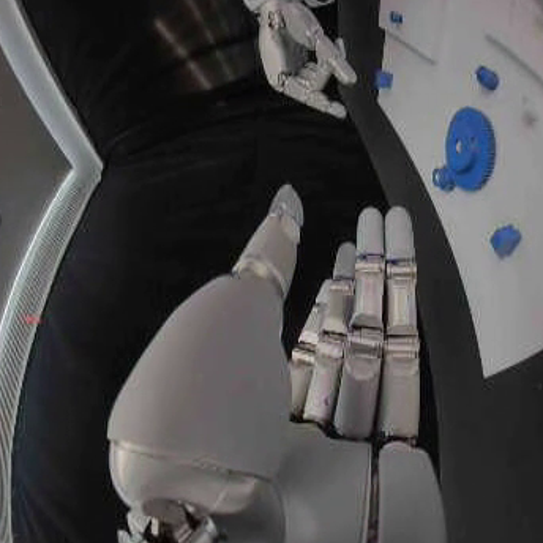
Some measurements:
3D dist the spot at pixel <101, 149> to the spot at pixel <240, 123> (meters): 1.07
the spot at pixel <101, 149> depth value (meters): 1.21
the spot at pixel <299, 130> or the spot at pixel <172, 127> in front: spot at pixel <299, 130>
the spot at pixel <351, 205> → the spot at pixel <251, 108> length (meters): 0.92
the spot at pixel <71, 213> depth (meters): 1.00
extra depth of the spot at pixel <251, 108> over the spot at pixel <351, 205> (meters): 0.46
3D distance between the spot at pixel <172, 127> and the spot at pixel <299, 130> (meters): 0.90
